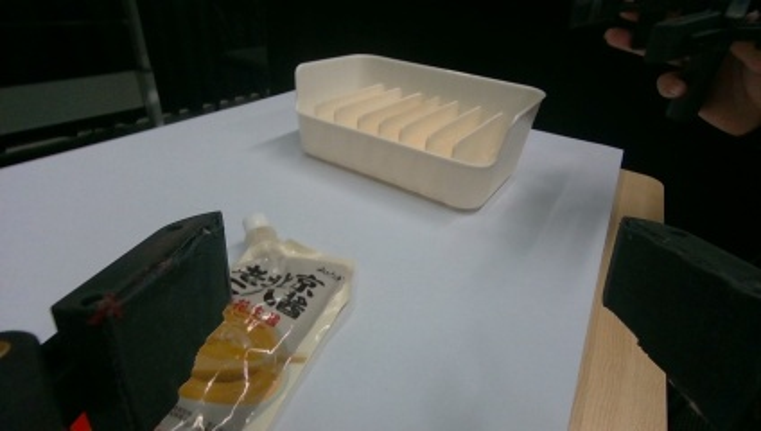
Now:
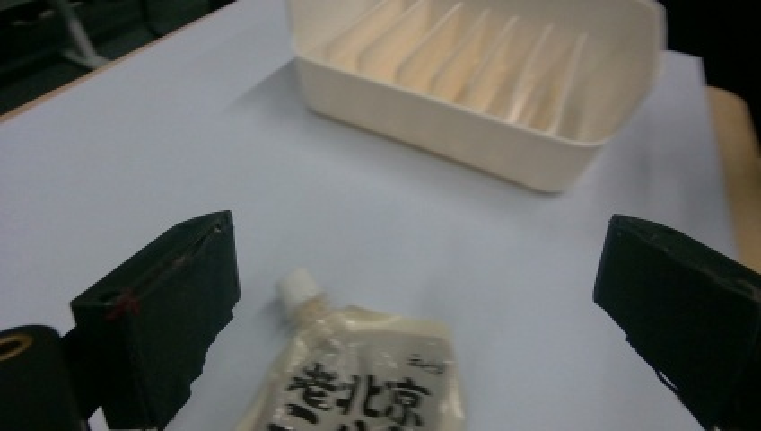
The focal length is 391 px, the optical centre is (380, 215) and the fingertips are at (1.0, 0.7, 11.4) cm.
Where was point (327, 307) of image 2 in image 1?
[271, 237]
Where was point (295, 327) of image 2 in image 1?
[248, 245]
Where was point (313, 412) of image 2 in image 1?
[244, 284]
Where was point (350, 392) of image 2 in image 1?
[273, 282]
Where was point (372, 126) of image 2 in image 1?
[344, 162]
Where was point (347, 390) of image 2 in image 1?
[271, 281]
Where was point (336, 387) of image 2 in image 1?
[264, 278]
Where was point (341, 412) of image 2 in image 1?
[263, 287]
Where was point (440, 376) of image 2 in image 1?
[337, 281]
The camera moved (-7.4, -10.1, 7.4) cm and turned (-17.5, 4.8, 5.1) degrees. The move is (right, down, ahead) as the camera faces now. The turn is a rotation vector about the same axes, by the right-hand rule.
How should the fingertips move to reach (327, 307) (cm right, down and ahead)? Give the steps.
Match in image 1: (271, 237)
Lens distortion: small
Corrected for the turn = (271, 237) rotated by (17.5, -4.8, -5.1) degrees = (228, 126)
Parallax in y = 126 - 307 = -181 px
Pixels from centre = 126 - 215 = -89 px
Depth = (focal length * move down - pixels from centre * move ahead) / parallax = (391 * (-10.1) - (-89) * 7.4) / (-181) = (-3949.1 - (-658.6)) / (-181) = -3290.5 / (-181) = 18.2 cm
Right of the camera = (x - centre x) * depth / focal length = (327 - 380) * 18.2 / 391 = -2.5 cm
Down from the camera = (y - centre y) * depth / focal length = (307 - 215) * 18.2 / 391 = 4.3 cm
Offset = (right, down, depth) - fingertips = (-2.5, 4.3, 18.2) - (1.0, 0.7, 11.4) = (-3.5, 3.6, 6.8) cm
If I closed now, would that point be between the fingertips? no
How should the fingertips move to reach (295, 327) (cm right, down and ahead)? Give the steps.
Match in image 1: (248, 245)
Lens distortion: small
Corrected for the turn = (248, 245) rotated by (17.5, -4.8, -5.1) degrees = (205, 137)
Parallax in y = 137 - 327 = -190 px
Pixels from centre = 137 - 215 = -78 px
Depth = (focal length * move down - pixels from centre * move ahead) / parallax = (391 * (-10.1) - (-78) * 7.4) / (-190) = (-3949.1 - (-577.2)) / (-190) = -3371.9 / (-190) = 17.7 cm
Right of the camera = (x - centre x) * depth / focal length = (295 - 380) * 17.7 / 391 = -3.8 cm
Down from the camera = (y - centre y) * depth / focal length = (327 - 215) * 17.7 / 391 = 5.1 cm
Offset = (right, down, depth) - fingertips = (-3.8, 5.1, 17.7) - (1.0, 0.7, 11.4) = (-4.8, 4.4, 6.3) cm
If I closed now, would that point be between the fingertips? no
